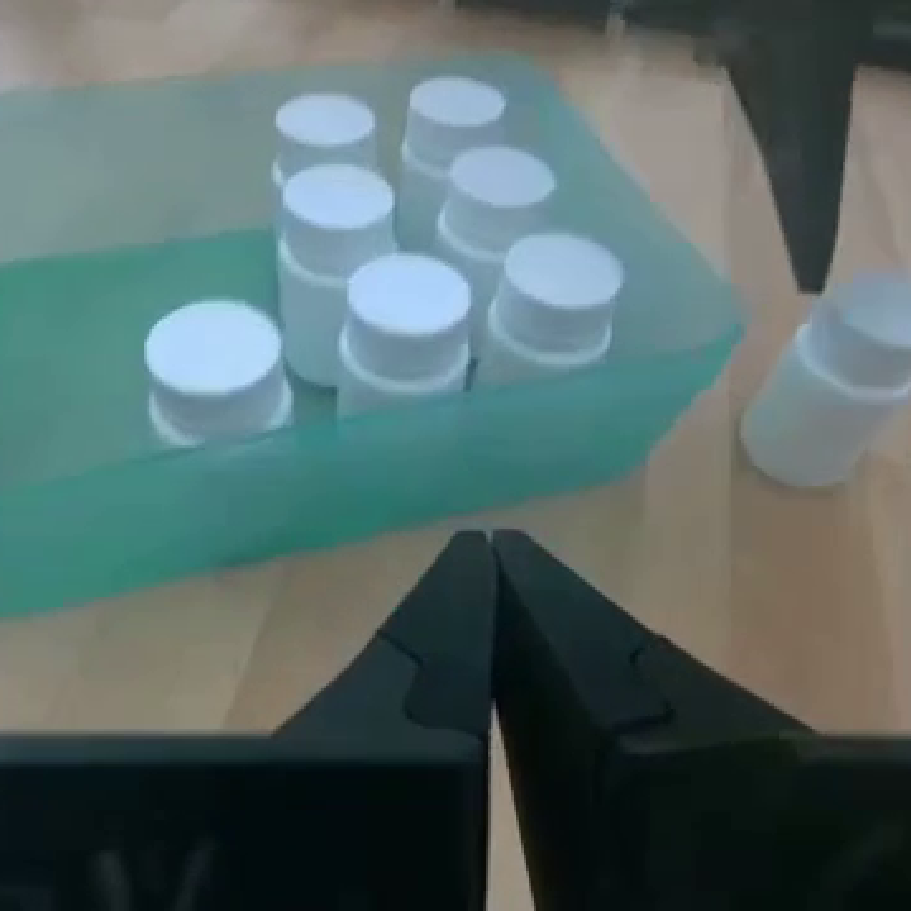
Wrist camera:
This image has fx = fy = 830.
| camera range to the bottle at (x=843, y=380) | 258 millimetres. |
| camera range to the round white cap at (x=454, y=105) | 305 millimetres. |
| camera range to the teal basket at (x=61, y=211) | 332 millimetres. |
